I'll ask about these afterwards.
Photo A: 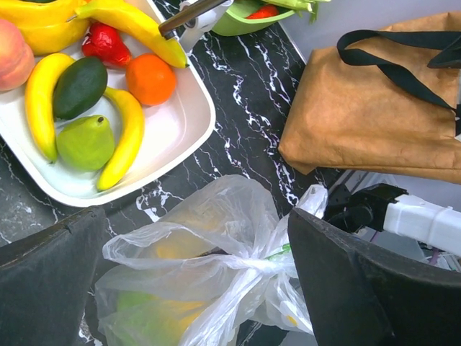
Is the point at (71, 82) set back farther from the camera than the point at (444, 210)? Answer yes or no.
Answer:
No.
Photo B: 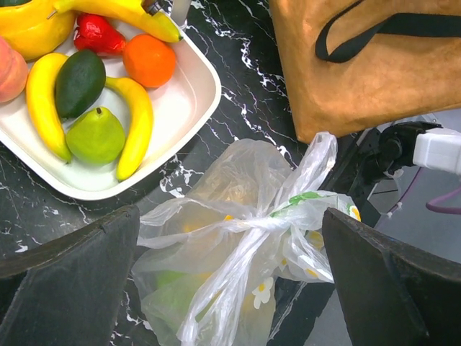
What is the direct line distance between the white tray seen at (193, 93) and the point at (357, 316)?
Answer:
0.450 m.
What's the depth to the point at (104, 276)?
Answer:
0.111 m.
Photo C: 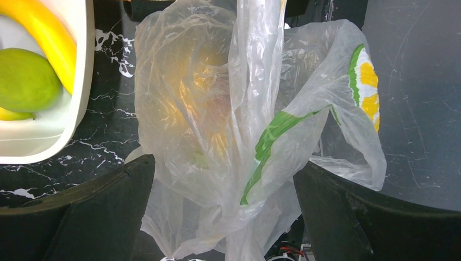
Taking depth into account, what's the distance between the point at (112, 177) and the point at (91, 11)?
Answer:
0.240 m.
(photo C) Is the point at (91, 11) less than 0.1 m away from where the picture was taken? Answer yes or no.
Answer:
No.
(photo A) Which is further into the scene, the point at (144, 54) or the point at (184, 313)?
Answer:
The point at (144, 54).
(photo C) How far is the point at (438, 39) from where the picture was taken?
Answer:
0.357 m.
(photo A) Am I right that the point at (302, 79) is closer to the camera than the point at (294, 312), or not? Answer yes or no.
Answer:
No.
